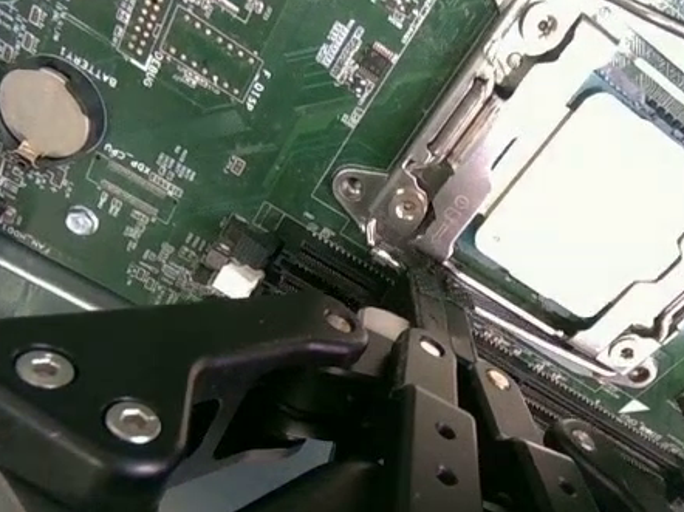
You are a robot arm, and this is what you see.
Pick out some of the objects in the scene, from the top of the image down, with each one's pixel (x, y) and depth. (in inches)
1. silver screw: [352, 189], 5.8 in
2. silver screw: [79, 220], 6.0 in
3. silver screw: [41, 368], 2.8 in
4. silver screw: [130, 421], 2.7 in

